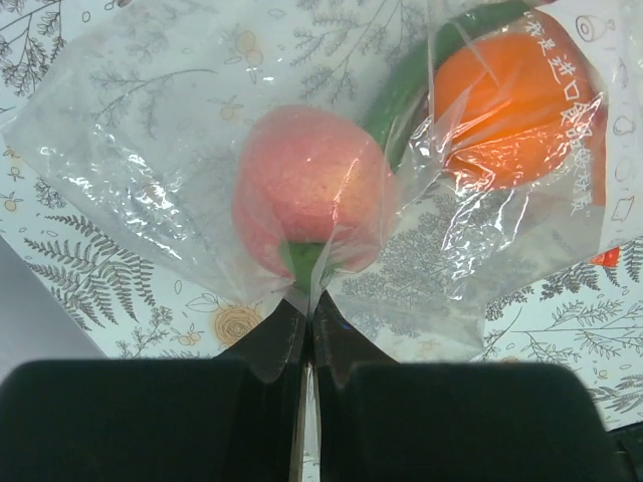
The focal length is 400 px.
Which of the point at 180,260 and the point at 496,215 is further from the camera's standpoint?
the point at 180,260

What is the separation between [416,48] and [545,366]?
0.23 meters

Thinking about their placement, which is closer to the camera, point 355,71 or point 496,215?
point 355,71

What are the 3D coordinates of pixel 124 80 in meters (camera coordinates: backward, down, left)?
(-0.244, -0.102, 0.118)

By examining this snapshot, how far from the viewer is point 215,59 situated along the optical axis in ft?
0.77

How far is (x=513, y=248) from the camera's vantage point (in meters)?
0.27

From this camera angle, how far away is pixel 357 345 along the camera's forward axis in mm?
88

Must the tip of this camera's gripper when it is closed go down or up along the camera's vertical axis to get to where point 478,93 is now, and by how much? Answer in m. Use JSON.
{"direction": "up", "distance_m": 0.096}

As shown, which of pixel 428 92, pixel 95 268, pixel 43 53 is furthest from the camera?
pixel 95 268

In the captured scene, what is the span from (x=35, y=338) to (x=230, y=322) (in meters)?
0.17

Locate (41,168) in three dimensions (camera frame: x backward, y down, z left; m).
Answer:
(-0.270, -0.053, 0.188)

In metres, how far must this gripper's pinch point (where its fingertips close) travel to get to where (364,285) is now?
0.14

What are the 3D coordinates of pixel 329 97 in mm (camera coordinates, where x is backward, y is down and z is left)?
(-240, -90, -9)

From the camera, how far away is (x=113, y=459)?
2.9 centimetres

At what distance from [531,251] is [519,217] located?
3.0cm

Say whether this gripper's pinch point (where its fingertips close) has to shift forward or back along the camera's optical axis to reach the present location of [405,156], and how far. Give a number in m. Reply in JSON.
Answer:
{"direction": "forward", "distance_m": 0.084}

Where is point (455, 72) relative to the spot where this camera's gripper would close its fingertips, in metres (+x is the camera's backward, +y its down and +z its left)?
(-0.057, -0.109, -0.076)

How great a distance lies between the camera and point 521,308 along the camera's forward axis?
28.8cm

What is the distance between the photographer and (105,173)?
0.879ft

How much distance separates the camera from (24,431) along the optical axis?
3.0 centimetres

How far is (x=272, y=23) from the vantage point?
0.23m

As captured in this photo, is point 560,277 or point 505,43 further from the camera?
point 560,277

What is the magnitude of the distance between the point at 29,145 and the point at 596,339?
43.1cm

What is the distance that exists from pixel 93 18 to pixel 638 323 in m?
0.42

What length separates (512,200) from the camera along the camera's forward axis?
0.25 metres

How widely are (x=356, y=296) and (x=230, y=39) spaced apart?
18.9cm

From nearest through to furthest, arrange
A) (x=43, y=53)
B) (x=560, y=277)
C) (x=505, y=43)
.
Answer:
(x=505, y=43)
(x=43, y=53)
(x=560, y=277)
